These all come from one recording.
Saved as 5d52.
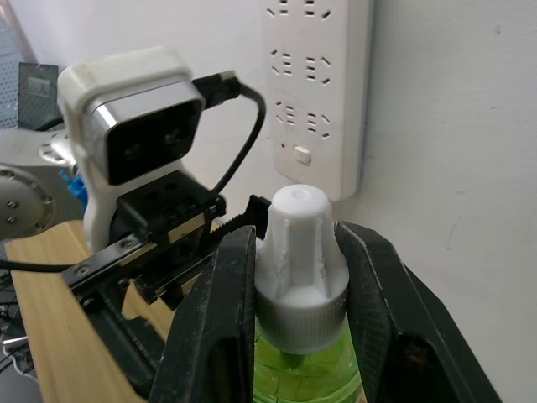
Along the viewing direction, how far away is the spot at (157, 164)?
5.8 in
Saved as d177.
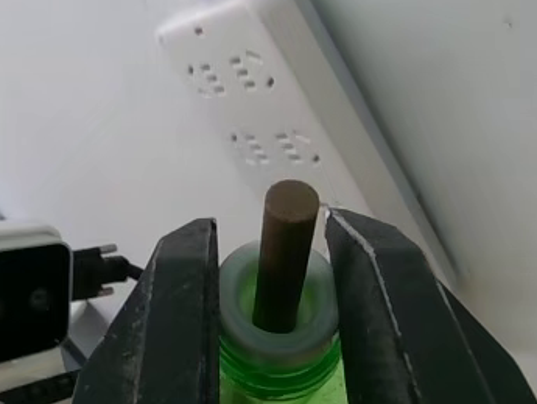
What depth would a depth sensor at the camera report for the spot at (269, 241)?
3.4 in
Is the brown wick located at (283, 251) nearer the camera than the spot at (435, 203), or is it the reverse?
the brown wick located at (283, 251)
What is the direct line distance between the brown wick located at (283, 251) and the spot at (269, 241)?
0.1 in
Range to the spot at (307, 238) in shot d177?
3.3 in
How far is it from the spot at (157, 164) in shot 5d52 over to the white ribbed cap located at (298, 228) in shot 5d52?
3.7 in
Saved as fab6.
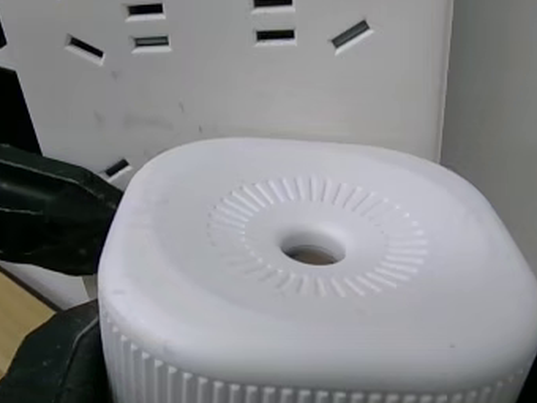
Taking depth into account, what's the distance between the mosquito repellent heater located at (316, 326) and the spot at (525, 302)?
1.1 in
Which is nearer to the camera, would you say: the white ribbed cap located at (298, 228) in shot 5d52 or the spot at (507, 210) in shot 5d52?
the white ribbed cap located at (298, 228) in shot 5d52
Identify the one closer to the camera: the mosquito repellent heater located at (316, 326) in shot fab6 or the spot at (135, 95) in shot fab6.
the mosquito repellent heater located at (316, 326) in shot fab6
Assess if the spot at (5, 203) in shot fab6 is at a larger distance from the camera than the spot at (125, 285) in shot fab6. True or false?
true
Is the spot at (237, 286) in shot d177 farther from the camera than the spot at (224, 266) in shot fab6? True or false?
true
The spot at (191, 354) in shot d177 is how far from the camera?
2.6 in
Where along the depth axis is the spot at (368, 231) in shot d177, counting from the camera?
3.6 in
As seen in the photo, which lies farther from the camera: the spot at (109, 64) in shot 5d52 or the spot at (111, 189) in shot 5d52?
the spot at (111, 189) in shot 5d52
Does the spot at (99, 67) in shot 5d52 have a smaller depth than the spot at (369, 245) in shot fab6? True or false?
false
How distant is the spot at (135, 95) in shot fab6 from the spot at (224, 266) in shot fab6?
2.1 in
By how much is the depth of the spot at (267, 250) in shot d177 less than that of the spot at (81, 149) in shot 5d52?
1.8 in
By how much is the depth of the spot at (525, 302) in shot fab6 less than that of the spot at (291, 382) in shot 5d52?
0.9 in
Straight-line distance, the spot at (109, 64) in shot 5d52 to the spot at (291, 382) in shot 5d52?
4.9 in
